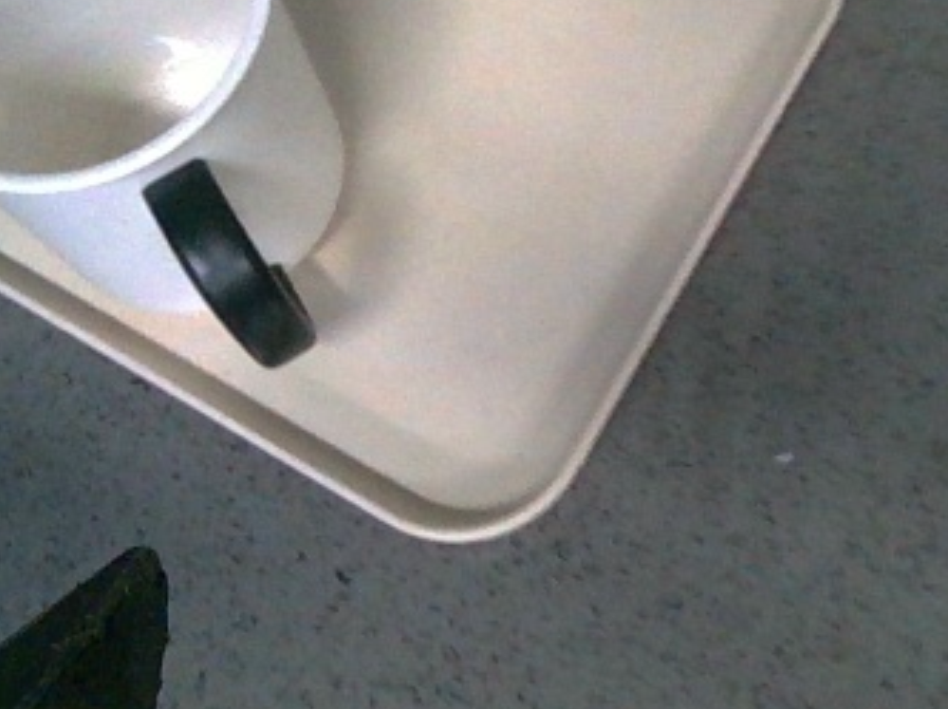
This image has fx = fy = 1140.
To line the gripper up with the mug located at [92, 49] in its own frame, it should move 140 mm left and 23 mm down.
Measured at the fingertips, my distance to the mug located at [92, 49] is 285 mm.
